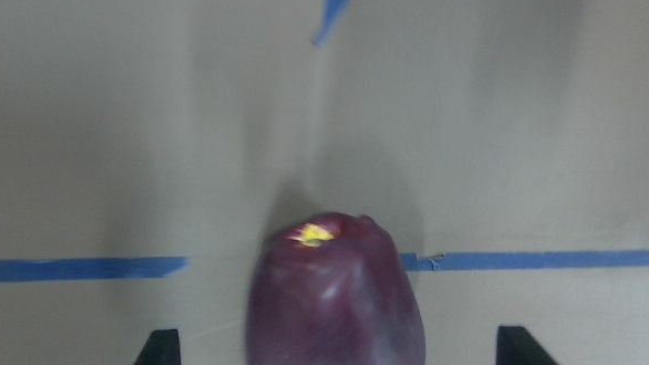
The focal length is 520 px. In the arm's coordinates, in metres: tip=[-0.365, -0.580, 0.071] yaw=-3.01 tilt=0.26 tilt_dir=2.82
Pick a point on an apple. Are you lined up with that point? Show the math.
Apple: pixel (336, 330)
Spot straight below the gripper: (316, 305)
Error right in the image ~ 0.006 m
Error up in the image ~ -0.009 m
Image right, in the arm's axes = (cos(yaw), sin(yaw)) = (cos(-3.01), sin(-3.01)) = (-0.991, -0.131)
Image up, in the arm's axes = (-sin(yaw), cos(yaw)) = (0.131, -0.991)
Move = error right * image right + error up * image up = 0.006 * (-0.991, -0.131) + (-0.009) * (0.131, -0.991) = (-0.007, 0.008) m
New position = tip + move = (-0.365, -0.580) + (-0.007, 0.008) = (-0.372, -0.572) m
Distance to move = sqrt((-0.007)**2 + 0.008**2) = 0.011 m
Lined up (within 0.02 m)? 0.011 < 0.02, so yes
